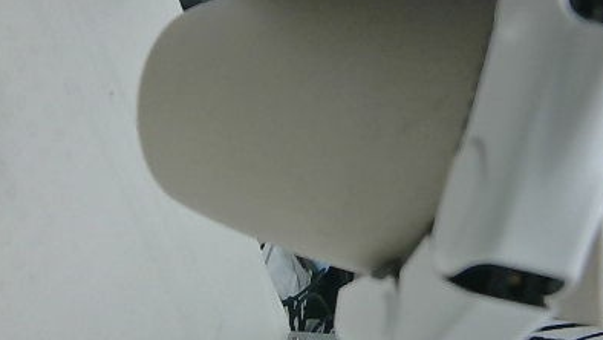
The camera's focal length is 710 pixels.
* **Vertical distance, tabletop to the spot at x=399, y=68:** 255 mm.
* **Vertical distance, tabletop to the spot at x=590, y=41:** 281 mm.
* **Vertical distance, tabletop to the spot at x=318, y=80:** 240 mm.
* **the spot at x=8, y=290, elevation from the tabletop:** 0 mm.
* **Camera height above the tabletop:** 275 mm.
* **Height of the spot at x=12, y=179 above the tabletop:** 0 mm.
